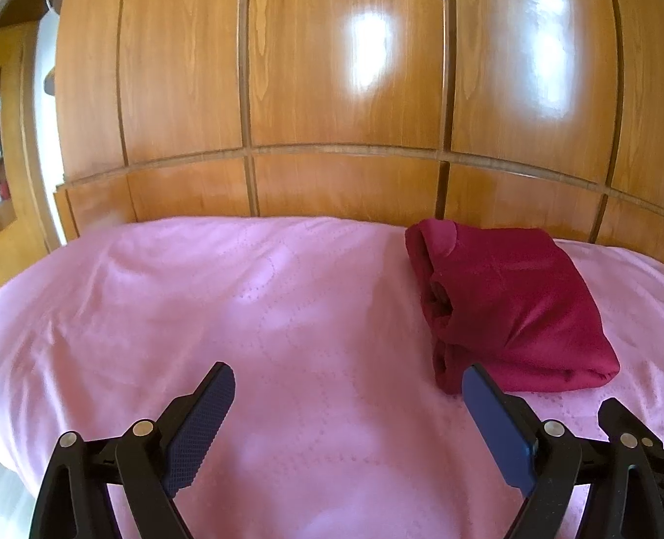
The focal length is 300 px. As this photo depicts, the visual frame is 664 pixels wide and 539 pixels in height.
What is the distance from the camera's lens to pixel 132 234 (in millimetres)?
553

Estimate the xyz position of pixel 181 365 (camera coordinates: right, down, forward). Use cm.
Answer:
(-14.9, 9.2, 26.0)

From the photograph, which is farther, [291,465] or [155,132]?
[155,132]

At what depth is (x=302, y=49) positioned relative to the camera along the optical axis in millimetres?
453

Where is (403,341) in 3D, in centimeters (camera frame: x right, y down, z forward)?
(6.9, 7.0, 28.4)

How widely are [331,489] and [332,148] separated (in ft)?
1.783

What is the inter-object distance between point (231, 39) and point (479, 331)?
0.653 m

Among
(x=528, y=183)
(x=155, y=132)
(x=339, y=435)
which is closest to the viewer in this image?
(x=339, y=435)

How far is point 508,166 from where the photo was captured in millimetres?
489

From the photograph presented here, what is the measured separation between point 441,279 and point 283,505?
0.735ft

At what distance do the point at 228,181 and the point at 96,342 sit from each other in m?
0.449

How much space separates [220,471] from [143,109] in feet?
2.504

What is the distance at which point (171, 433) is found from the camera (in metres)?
0.067

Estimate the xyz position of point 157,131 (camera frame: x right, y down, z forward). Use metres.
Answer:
(-0.422, -0.333, 0.583)

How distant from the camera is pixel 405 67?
0.440 metres

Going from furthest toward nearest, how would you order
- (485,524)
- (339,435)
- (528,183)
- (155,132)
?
(155,132), (528,183), (339,435), (485,524)

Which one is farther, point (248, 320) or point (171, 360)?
point (248, 320)

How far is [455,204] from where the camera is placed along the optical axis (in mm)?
556

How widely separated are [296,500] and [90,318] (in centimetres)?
36.9

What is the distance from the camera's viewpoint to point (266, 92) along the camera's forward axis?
0.510 metres

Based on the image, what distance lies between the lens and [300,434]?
7.91 inches

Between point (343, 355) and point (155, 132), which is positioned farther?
point (155, 132)

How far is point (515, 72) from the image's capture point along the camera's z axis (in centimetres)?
38.8
